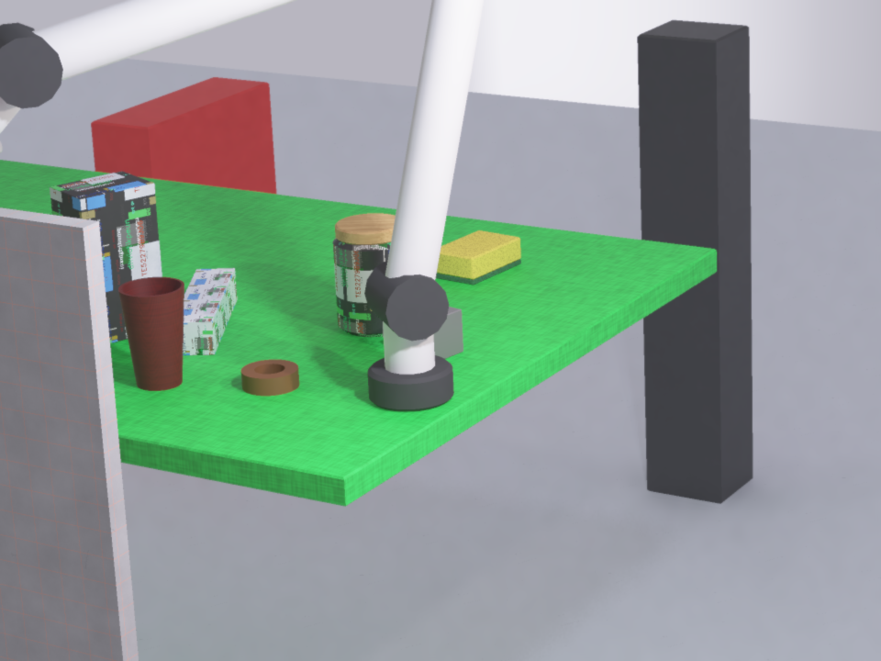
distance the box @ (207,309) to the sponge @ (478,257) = 0.35 m
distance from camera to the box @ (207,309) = 2.83 m
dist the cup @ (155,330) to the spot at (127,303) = 0.04 m
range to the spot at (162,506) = 4.83 m
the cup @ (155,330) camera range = 2.68 m
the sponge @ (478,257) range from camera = 3.00 m
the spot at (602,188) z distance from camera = 6.76 m
